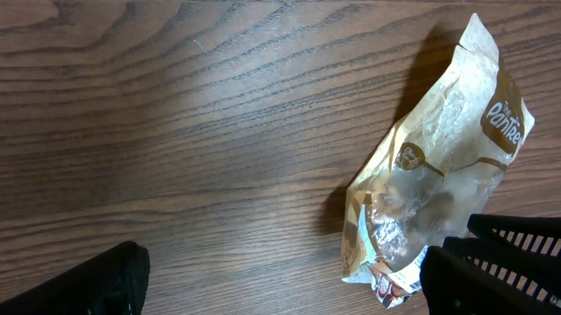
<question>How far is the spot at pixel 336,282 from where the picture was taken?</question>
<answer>25.4 cm.</answer>
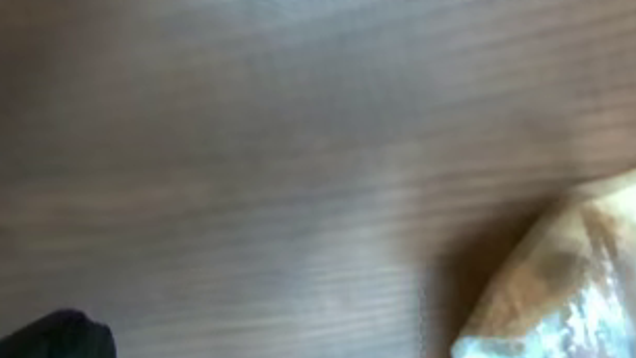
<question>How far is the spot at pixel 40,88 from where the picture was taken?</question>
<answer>19.1 cm.</answer>
